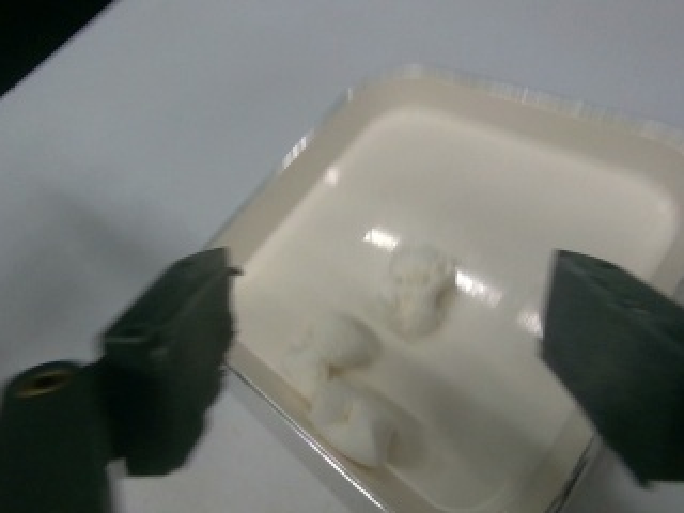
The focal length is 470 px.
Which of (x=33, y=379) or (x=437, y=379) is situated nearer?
(x=33, y=379)

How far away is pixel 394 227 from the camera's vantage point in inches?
7.53

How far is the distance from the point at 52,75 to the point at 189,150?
0.658 feet

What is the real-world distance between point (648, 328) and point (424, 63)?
206 millimetres

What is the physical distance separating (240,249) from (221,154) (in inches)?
3.05

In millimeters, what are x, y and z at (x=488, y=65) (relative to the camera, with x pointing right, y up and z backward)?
(71, 93, -226)

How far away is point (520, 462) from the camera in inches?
5.25

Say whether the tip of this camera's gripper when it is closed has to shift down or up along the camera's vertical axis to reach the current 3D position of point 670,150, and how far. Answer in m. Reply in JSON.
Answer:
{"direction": "up", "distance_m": 0.042}

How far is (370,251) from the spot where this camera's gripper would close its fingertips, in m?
0.077

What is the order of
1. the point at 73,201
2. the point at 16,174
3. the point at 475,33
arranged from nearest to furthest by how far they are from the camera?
the point at 475,33, the point at 73,201, the point at 16,174

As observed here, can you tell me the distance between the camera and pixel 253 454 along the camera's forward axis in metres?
0.161

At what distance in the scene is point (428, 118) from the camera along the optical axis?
21.6 centimetres

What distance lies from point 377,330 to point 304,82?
0.162 m

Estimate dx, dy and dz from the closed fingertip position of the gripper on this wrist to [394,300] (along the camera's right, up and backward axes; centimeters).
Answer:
(1.0, -0.9, -5.6)

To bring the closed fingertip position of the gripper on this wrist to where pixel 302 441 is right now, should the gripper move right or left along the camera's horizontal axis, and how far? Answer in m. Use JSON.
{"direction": "left", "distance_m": 0.022}

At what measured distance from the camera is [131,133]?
0.955 feet

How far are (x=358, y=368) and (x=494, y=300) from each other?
0.053m

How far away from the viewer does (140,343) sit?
6.4 cm

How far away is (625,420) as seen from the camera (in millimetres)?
74

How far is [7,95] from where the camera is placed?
0.377 metres

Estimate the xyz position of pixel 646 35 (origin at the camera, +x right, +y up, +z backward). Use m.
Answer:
(0.136, 0.099, -0.205)

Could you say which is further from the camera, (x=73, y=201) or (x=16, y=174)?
(x=16, y=174)

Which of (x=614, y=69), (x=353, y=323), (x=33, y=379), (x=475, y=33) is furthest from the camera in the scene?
(x=475, y=33)

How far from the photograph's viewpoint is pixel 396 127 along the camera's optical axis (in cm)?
22.1

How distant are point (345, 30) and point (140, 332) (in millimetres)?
259

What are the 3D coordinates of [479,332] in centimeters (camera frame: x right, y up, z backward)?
(4.7, -2.6, -15.7)

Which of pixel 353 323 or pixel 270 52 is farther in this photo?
pixel 270 52
